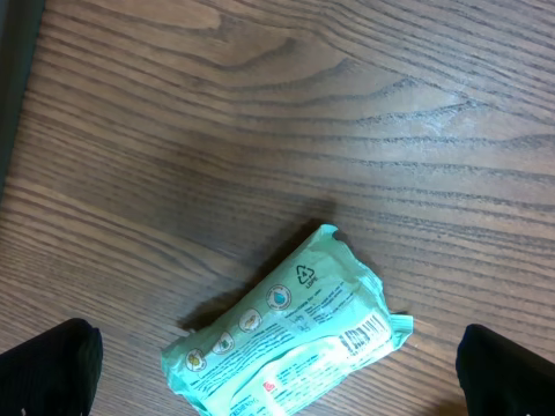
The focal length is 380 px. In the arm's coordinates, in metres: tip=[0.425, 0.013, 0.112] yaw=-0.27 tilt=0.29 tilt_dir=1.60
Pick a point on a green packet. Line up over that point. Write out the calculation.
Green packet: pixel (310, 327)
Going straight down, the gripper lands at: (292, 231)
Error right in the image ≈ 0.011 m
Error up in the image ≈ -0.045 m
Image right, in the arm's axes = (cos(yaw), sin(yaw)) = (cos(-0.27), sin(-0.27)) = (0.964, -0.267)
Image up, in the arm's axes = (-sin(yaw), cos(yaw)) = (0.267, 0.964)
Move = error right · image right + error up · image up = 0.011 · (0.964, -0.267) + (-0.045) · (0.267, 0.964) = (-0.001, -0.046) m
Goal = tip + move = (0.425, 0.013) + (-0.001, -0.046) = (0.424, -0.033) m
Distance to move = √((-0.001)² + (-0.046)²) = 0.046 m
Lined up already (within 0.02 m)? 0.046 ≥ 0.02, so no
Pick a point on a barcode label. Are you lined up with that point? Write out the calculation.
Barcode label: pixel (369, 334)
Going straight down, the gripper lands at: (292, 231)
Error right in the image ≈ 0.043 m
Error up in the image ≈ -0.049 m
Image right, in the arm's axes = (cos(yaw), sin(yaw)) = (cos(-0.27), sin(-0.27)) = (0.964, -0.267)
Image up, in the arm's axes = (-sin(yaw), cos(yaw)) = (0.267, 0.964)
Move = error right · image right + error up · image up = 0.043 · (0.964, -0.267) + (-0.049) · (0.267, 0.964) = (0.028, -0.059) m
Goal = tip + move = (0.425, 0.013) + (0.028, -0.059) = (0.453, -0.046) m
Distance to move = √(0.028² + (-0.059)²) = 0.065 m
Lined up (within 0.02 m)? 0.065 ≥ 0.02, so no
